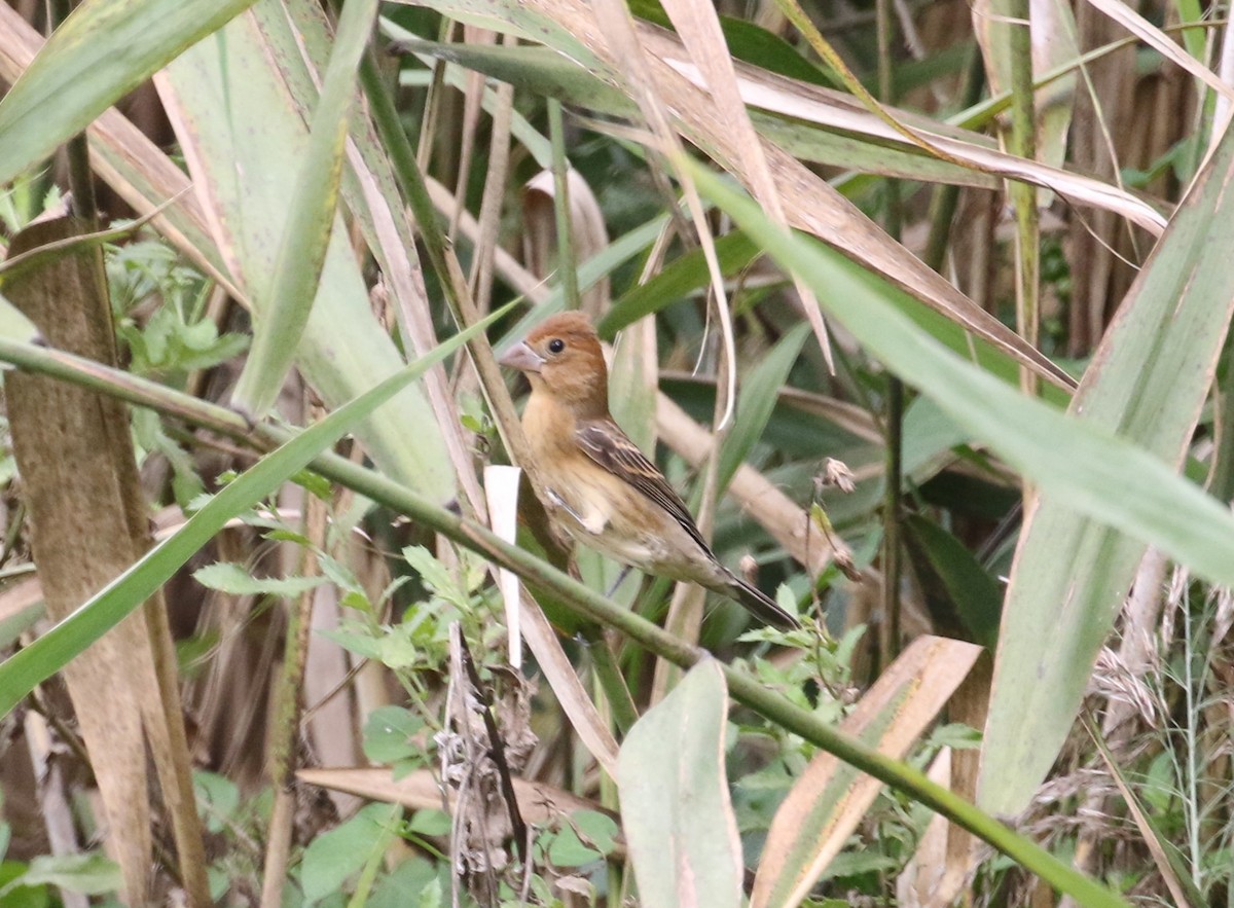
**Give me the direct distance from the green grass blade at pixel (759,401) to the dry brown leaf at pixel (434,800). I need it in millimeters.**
Somewhere around 216 mm.

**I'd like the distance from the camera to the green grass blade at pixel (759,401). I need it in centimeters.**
Approximately 88.2 cm.

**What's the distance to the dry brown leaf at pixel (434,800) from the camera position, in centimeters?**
Close to 76.7 cm.

